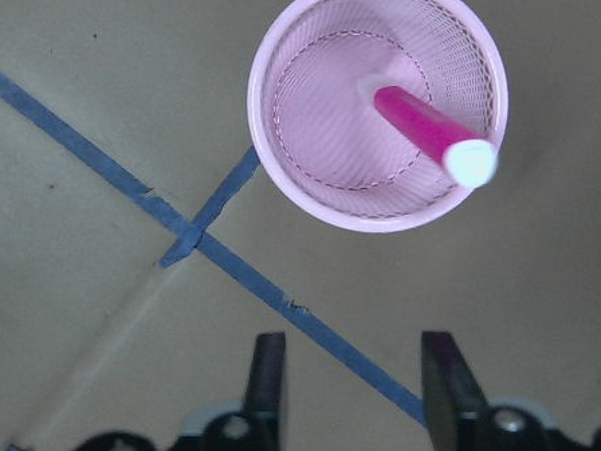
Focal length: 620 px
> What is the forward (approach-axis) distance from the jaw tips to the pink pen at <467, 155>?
3.2 cm
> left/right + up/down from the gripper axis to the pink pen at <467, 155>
3.6 cm to the right / 5.2 cm up
